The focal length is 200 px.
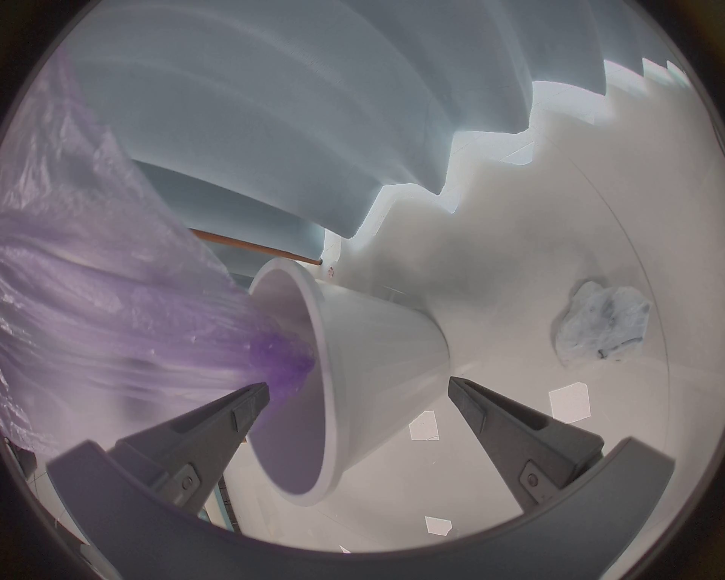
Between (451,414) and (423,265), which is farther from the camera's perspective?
(423,265)

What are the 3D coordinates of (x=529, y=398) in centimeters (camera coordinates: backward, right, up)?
(-18.5, 21.5, -13.7)

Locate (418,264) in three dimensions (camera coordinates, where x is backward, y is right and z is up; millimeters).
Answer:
(-341, 100, 48)

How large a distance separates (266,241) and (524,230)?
0.499 m

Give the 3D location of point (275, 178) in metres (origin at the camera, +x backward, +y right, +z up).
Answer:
(-0.282, -0.143, 0.185)

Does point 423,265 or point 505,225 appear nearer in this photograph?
point 505,225

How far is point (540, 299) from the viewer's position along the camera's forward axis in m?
0.199

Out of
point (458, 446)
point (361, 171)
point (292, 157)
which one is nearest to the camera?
point (458, 446)

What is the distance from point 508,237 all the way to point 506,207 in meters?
0.049

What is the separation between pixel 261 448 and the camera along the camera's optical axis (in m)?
0.181

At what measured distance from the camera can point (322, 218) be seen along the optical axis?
37.7cm

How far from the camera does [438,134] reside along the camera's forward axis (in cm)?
24.6

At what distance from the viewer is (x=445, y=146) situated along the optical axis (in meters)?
0.265

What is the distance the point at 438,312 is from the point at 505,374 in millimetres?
134

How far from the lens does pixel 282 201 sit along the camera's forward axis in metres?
0.312

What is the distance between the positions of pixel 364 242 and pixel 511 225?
0.303 metres

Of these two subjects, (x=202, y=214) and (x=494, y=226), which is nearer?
(x=494, y=226)

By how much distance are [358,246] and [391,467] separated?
0.480 metres

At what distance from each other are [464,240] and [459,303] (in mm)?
100

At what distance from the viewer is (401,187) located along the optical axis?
0.391m

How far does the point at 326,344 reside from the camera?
0.108 meters

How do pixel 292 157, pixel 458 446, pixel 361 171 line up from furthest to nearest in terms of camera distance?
pixel 361 171 > pixel 292 157 > pixel 458 446

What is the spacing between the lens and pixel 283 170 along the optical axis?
28.1 cm
